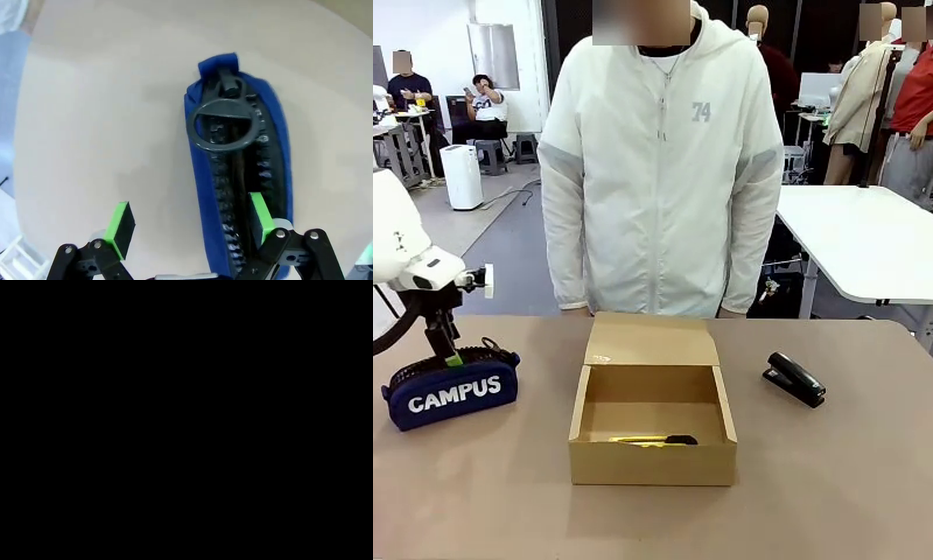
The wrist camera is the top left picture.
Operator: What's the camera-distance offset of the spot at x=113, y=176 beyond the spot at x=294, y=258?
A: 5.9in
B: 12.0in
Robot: A
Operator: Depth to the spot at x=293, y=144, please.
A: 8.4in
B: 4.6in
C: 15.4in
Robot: A
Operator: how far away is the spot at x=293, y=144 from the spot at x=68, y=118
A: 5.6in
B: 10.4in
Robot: B
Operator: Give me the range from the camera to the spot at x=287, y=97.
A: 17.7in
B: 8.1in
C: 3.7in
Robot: B
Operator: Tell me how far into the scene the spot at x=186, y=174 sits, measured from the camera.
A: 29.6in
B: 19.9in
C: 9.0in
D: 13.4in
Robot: C
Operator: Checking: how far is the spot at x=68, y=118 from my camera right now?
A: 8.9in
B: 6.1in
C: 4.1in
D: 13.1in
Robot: A
